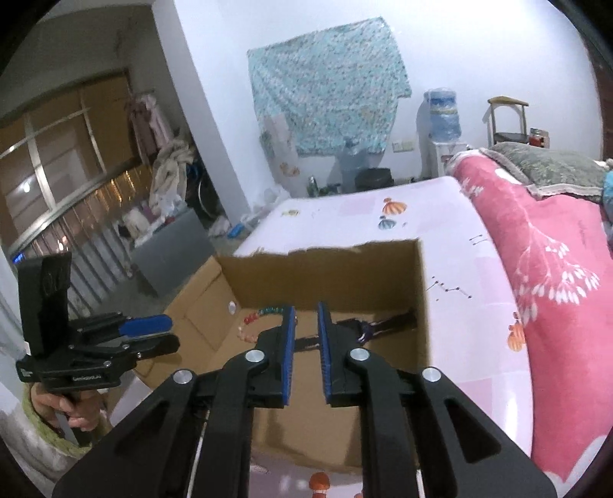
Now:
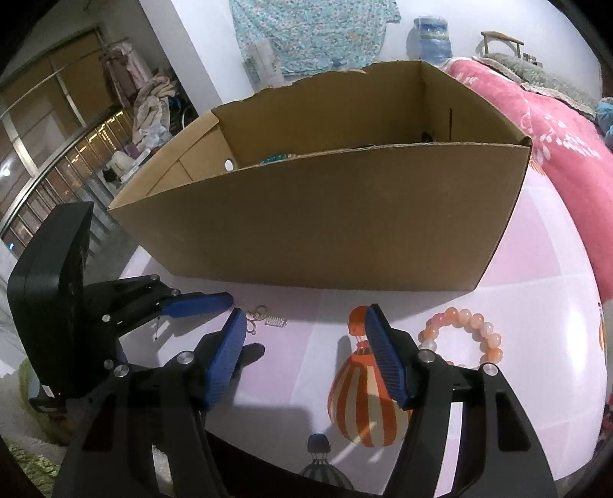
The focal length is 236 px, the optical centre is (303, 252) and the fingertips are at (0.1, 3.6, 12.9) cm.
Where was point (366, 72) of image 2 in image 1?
[360, 251]
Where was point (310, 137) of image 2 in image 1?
[306, 294]
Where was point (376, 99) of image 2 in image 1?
[366, 271]
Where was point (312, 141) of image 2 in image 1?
[308, 297]
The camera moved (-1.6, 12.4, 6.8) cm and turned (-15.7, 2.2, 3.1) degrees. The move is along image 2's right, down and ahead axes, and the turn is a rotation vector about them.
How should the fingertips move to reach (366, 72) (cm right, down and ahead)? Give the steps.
In image 1: (360, 251)
Lens distortion: too large to triangulate
Depth ~ 20.5 cm
Right of the camera ~ 7.2 cm
Down from the camera ~ -20.5 cm
From the fingertips = (right, down, depth) - fingertips = (7.2, -20.5, 20.5) - (0.1, 3.6, 12.9) = (7.1, -24.1, 7.6) cm
Would closing now pinch that exact spot? no
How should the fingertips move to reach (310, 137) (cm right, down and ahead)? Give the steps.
In image 1: (306, 294)
Lens distortion: too large to triangulate
Depth ~ 29.4 cm
Right of the camera ~ 1.0 cm
Down from the camera ~ -15.6 cm
From the fingertips = (right, down, depth) - fingertips = (1.0, -15.6, 29.4) - (0.1, 3.6, 12.9) = (0.9, -19.2, 16.5) cm
Would closing now pinch that exact spot? no
